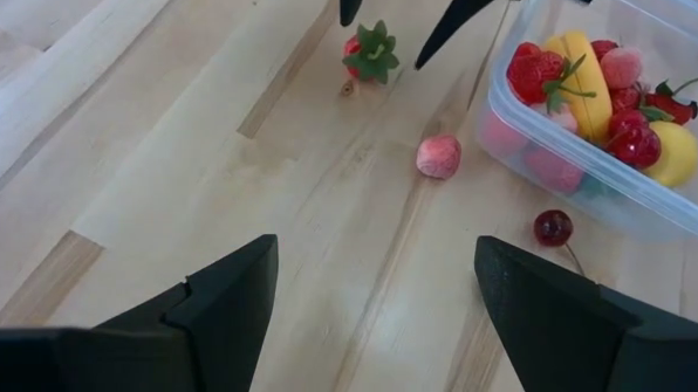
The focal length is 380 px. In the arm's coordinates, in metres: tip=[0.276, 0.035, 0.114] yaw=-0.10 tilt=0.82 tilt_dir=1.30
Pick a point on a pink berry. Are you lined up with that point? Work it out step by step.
Pink berry: pixel (439, 156)
Where the gripper would land if it went straight down: (326, 309)
Offset right in the image ≈ 0.064 m
Offset up in the image ≈ 0.089 m
Image right, in the arm's axes = (cos(yaw), sin(yaw)) = (cos(-0.10), sin(-0.10)) = (0.995, -0.100)
Image up, in the arm's axes = (-sin(yaw), cos(yaw)) = (0.100, 0.995)
Move = offset right · image right + offset up · image up = 0.064 · (0.995, -0.100) + 0.089 · (0.100, 0.995) = (0.073, 0.082) m
Goal = tip + move = (0.276, 0.035) + (0.073, 0.082) = (0.349, 0.117) m
Length of the move = √(0.073² + 0.082²) = 0.110 m
Lined up (within 0.02 m)? 0.110 ≥ 0.02, so no
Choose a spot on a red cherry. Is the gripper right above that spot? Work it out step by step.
Red cherry: pixel (552, 225)
Where the gripper would land if it went straight down: (326, 309)
Offset right in the image ≈ 0.135 m
Offset up in the image ≈ 0.050 m
Image right, in the arm's axes = (cos(yaw), sin(yaw)) = (cos(-0.10), sin(-0.10)) = (0.995, -0.100)
Image up, in the arm's axes = (-sin(yaw), cos(yaw)) = (0.100, 0.995)
Move = offset right · image right + offset up · image up = 0.135 · (0.995, -0.100) + 0.050 · (0.100, 0.995) = (0.139, 0.036) m
Goal = tip + move = (0.276, 0.035) + (0.139, 0.036) = (0.415, 0.071) m
Length of the move = √(0.139² + 0.036²) = 0.144 m
Lined up (within 0.02 m)? 0.144 ≥ 0.02, so no
